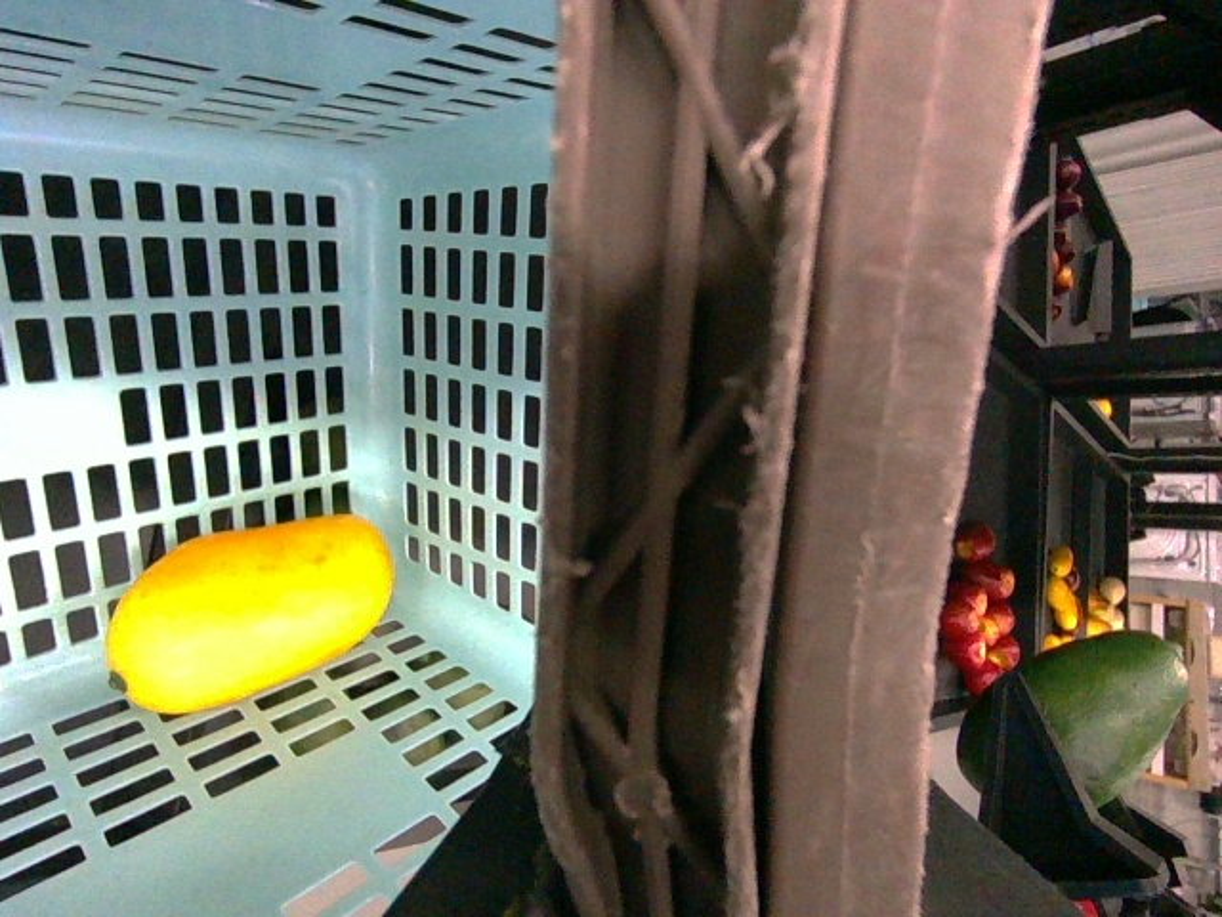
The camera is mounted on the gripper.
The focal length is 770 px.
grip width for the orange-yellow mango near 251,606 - 2.4 inches
